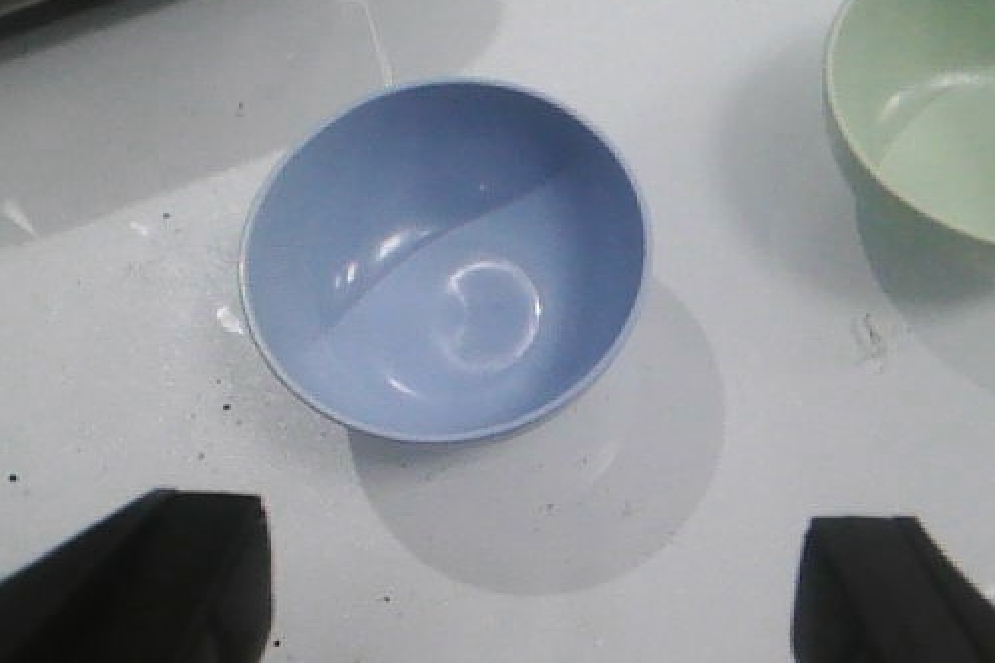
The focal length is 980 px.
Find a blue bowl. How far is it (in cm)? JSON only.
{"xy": [445, 254], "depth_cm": 37.3}
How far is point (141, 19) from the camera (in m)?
0.435
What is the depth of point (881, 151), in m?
0.387
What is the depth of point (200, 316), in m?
0.376
